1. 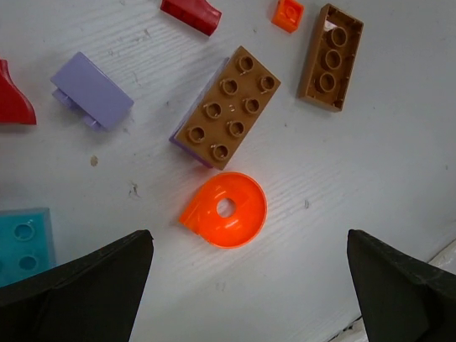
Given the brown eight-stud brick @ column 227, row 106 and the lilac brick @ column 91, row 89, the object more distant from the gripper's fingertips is the lilac brick.
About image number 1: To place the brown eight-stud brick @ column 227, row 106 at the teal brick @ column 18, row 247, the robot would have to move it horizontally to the left in the image.
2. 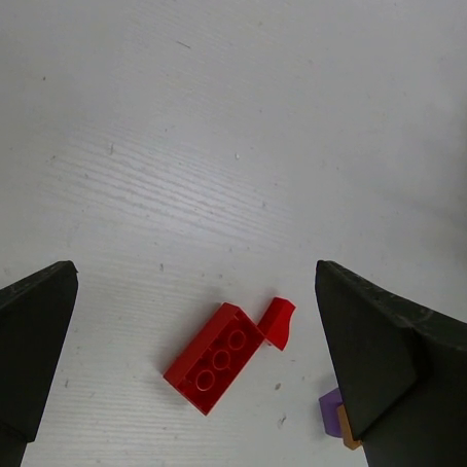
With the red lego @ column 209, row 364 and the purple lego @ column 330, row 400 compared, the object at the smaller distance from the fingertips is the red lego.
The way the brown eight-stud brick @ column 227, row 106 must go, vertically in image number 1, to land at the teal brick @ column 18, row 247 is down.
